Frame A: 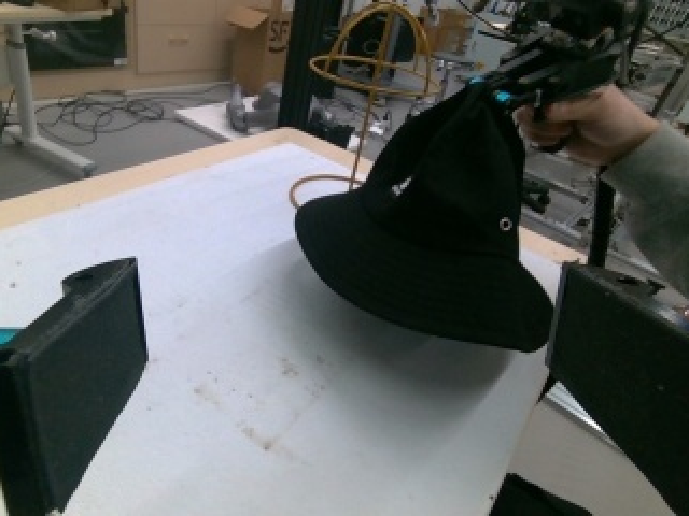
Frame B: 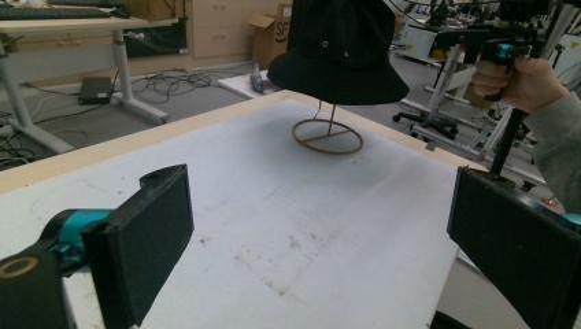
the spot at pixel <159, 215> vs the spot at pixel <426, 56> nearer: spot at pixel <159, 215>
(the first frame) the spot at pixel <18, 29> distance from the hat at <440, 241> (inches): 77.4
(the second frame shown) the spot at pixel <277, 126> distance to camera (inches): 26.8
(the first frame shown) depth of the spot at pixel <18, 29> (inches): 64.3
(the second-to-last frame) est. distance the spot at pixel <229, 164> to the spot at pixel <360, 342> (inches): 15.5
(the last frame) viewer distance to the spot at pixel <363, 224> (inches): 17.4
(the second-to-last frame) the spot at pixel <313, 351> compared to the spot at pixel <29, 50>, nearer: spot at pixel <313, 351>
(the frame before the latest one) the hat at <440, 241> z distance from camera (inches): 17.3
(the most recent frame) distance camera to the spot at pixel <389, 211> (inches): 18.8
